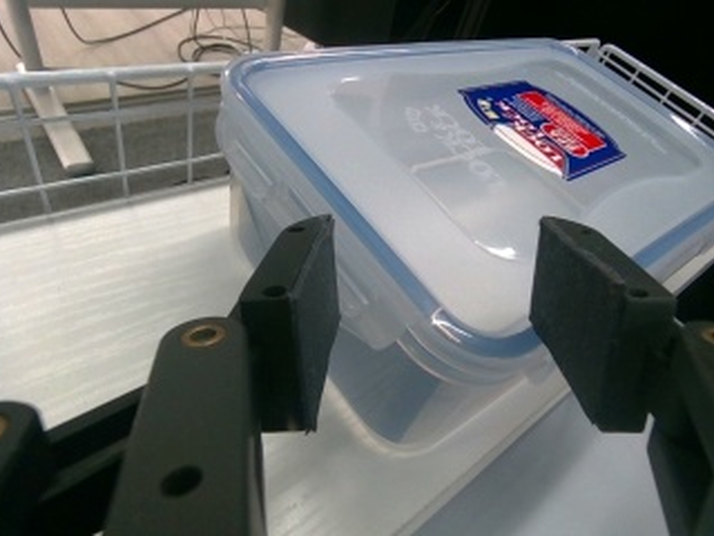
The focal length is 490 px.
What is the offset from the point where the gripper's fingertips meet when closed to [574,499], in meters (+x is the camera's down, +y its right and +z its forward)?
(0.180, 0.151, 0.255)

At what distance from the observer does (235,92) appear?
5.10 inches

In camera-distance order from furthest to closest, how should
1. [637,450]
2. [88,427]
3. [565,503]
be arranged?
[637,450] > [565,503] > [88,427]

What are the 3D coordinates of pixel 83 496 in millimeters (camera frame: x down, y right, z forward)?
(29, -35, 65)

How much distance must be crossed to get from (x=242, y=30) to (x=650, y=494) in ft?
6.88

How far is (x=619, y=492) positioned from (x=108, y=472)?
0.43 metres

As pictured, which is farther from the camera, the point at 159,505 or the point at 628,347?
the point at 628,347

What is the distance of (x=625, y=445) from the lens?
40.6 cm

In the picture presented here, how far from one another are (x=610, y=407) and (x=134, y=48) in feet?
6.79

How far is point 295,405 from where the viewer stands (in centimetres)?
8.3

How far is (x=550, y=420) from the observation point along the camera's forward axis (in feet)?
1.33

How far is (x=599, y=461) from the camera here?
39.0cm

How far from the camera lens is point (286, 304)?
78 mm

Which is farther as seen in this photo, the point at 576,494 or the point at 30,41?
the point at 30,41

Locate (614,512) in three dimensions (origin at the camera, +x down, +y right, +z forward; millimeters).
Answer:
(195, 205, 364)

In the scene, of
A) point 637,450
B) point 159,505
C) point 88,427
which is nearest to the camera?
point 159,505

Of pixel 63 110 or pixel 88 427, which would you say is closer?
pixel 88 427

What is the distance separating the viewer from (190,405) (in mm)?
63

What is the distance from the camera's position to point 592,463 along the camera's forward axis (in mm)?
388

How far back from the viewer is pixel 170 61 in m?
1.80

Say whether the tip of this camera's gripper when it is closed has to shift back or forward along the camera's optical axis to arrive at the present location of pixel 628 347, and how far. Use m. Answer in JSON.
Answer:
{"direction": "back", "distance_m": 0.037}

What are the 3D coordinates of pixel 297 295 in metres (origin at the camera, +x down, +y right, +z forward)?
(0.004, -0.009, 0.079)

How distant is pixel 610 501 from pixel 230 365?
41.1cm

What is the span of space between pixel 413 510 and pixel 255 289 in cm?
9.5

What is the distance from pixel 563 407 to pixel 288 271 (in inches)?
15.91

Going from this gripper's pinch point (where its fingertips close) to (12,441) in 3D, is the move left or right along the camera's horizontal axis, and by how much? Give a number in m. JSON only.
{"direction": "left", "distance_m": 0.060}

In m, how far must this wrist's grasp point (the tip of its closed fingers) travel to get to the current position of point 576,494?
0.35
